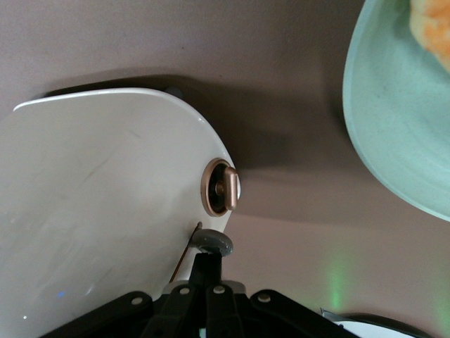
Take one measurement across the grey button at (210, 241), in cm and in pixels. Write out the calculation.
Actual span ≈ 2.5 cm
Endpoints: (191, 236), (233, 247)
Span in the image = √((233 - 191)² + (247 - 236)²) = 43 px
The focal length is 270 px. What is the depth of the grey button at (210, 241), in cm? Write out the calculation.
Distance from the camera = focal length · actual span / span in the image = 270 · 2.5 / 43 = 15.7 cm
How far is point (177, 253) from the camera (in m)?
0.150
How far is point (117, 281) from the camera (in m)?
0.121
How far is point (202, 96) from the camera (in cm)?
18.6
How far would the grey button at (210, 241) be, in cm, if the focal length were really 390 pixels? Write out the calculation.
Distance from the camera = focal length · actual span / span in the image = 390 · 2.5 / 43 = 22.7 cm
